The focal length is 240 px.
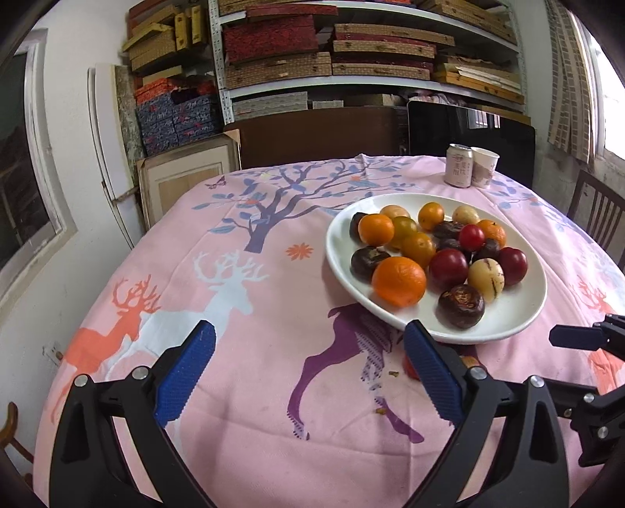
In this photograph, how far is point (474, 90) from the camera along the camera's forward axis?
87.2 centimetres

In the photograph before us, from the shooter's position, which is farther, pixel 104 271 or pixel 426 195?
pixel 104 271

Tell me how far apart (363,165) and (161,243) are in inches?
19.00

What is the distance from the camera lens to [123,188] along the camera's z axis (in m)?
1.037

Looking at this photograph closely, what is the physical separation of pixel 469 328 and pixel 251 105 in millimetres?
1303

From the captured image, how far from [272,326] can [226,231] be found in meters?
0.201

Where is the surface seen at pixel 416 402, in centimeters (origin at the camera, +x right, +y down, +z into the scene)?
(7.5, 10.1, 13.3)

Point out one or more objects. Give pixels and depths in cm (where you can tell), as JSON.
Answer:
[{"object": "chair", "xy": [598, 218]}, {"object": "paper cup", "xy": [484, 167], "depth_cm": 39.8}, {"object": "drink can", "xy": [459, 165], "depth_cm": 41.1}, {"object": "white plate", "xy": [508, 328]}]

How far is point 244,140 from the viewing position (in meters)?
1.098

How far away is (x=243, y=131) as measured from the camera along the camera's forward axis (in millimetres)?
1078

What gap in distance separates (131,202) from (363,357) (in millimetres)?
1506

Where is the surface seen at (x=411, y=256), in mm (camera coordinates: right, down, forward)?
(99, -1, 217)

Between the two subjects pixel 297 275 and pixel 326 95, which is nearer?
pixel 297 275

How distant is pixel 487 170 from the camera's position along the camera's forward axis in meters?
0.399

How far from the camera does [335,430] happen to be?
0.413 feet

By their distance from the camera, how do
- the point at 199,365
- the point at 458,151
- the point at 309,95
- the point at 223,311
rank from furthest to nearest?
the point at 309,95 → the point at 458,151 → the point at 223,311 → the point at 199,365

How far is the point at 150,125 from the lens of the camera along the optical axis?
1066 mm

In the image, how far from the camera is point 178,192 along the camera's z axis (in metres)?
1.140
